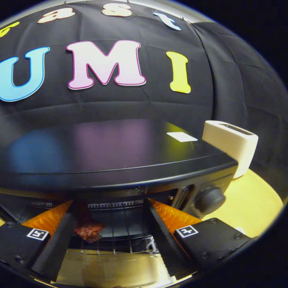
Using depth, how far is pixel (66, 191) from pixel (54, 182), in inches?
approximately 0.5 in

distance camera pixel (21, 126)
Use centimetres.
approximately 42.0 cm

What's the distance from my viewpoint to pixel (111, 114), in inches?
approximately 22.5 in

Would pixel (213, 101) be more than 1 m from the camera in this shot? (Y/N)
N

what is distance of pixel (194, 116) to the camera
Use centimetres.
approximately 74.2 cm

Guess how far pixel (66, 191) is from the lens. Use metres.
approximately 0.073 m

